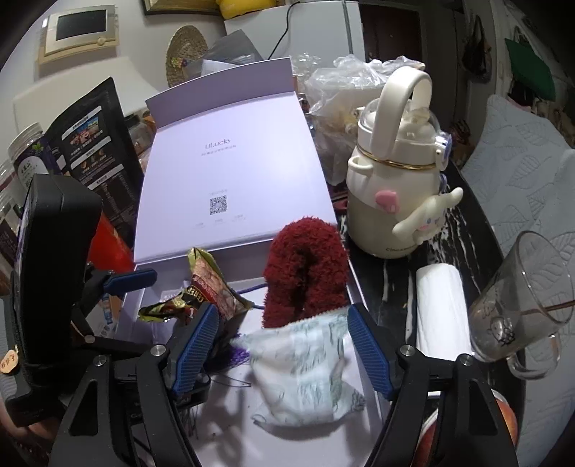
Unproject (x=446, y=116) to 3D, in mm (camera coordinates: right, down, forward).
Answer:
(2129, -1669, 1918)

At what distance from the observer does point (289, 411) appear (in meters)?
0.107

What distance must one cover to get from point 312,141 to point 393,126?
0.119 meters

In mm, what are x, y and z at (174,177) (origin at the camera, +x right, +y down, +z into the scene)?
(-131, -81, 236)

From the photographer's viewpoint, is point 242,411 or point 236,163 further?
point 236,163

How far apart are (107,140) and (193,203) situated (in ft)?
0.608

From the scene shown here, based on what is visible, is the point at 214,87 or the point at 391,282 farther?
the point at 214,87

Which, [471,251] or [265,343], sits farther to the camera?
[471,251]

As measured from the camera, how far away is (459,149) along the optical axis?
1.390 meters

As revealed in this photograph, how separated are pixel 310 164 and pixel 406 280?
0.163 m

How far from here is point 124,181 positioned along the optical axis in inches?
10.17

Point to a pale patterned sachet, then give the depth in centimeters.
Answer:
(309, 370), 12.1 centimeters

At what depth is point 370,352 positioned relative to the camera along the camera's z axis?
8.3cm

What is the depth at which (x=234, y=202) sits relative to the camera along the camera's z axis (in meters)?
0.216

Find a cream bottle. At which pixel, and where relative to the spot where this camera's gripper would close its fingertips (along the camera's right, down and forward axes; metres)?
[392,190], offset (0.088, -0.081, 0.033)

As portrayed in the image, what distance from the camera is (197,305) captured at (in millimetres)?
154

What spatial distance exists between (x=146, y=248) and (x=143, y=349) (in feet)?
0.482

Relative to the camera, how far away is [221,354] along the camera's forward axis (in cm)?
18.4

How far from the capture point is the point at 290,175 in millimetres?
219

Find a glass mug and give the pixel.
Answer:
[521, 302]

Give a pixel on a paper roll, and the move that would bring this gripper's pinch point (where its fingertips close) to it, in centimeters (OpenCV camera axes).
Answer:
[442,309], offset (14.3, 2.2, 2.6)
